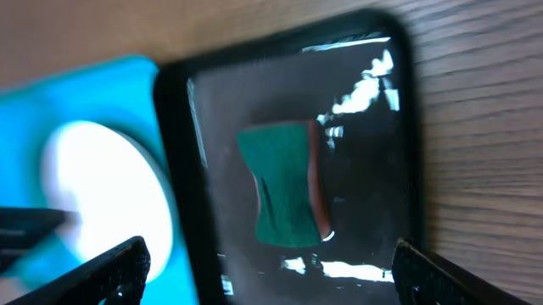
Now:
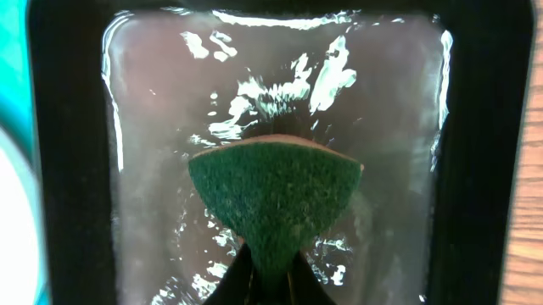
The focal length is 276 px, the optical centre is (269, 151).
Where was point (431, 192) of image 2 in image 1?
[410, 161]
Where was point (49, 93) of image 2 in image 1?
[164, 120]
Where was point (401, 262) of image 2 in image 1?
[392, 214]
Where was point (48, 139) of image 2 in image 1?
[166, 144]
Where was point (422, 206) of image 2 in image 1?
[404, 172]
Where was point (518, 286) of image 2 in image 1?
[503, 236]
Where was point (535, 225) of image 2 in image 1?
[514, 185]
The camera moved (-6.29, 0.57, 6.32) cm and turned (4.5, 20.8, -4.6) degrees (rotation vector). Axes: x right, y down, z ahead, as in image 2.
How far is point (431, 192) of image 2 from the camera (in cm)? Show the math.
Match in image 1: (410, 161)
Lens distortion: small
Without the rotation = (410, 161) rotated by (-4.5, -20.8, 4.6) degrees = (298, 187)
Shift in x = 298 - 431 = -133 px
Pixels from centre = 298 - 269 = 29 px
Depth = (focal length * move right - pixels from centre * move ahead) / shift = (276 * (-6.29) - 29 * 6.32) / (-133) = (-1736.04 - 183.28) / (-133) = -1919.32 / (-133) = 14.4 cm
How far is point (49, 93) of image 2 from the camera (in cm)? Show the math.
Match in image 1: (164, 120)
Lens distortion: small
Without the rotation = (164, 120) rotated by (-4.5, -20.8, 4.6) degrees = (28, 122)
Shift in y = 122 - 93 = 29 px
Pixels from centre = 122 - 151 = -29 px
Depth = (focal length * move down - pixels from centre * move ahead) / shift = (276 * 0.57 - (-29) * 6.32) / 29 = (157.32 - (-183.28)) / 29 = 340.6 / 29 = 11.7 cm
